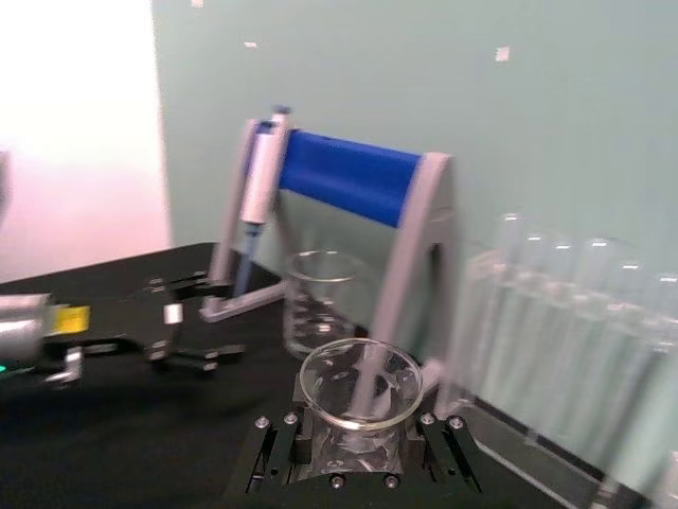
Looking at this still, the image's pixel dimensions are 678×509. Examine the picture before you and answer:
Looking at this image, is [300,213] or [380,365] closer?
[380,365]

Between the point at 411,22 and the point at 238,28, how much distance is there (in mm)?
357

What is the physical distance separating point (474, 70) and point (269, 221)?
0.419m

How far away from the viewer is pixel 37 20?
779mm

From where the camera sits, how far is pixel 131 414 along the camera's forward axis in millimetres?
415

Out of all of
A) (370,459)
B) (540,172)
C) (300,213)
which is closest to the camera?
(370,459)

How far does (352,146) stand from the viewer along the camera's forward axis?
0.423m

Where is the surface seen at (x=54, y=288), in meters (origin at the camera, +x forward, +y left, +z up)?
(0.637, 0.435, -0.053)

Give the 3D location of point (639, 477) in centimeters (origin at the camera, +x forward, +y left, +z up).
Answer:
(37.3, -27.3, -20.1)

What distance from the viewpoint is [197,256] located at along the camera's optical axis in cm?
78.4

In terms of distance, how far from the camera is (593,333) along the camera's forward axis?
374 mm

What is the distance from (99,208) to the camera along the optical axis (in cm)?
97.1

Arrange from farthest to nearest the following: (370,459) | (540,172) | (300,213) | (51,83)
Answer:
1. (51,83)
2. (300,213)
3. (540,172)
4. (370,459)

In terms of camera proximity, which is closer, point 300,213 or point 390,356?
point 390,356

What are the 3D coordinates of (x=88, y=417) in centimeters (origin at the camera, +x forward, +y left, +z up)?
(40.6, 24.4, -16.0)

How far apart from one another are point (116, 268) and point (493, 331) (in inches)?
23.98

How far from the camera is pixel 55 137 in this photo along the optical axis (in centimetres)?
86.4

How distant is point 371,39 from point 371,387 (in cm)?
44.5

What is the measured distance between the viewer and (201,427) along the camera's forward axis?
0.406 meters

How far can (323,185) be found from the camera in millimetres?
447

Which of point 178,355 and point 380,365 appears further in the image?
point 178,355

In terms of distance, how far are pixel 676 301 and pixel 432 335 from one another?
23.0 centimetres

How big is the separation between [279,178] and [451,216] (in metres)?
0.211
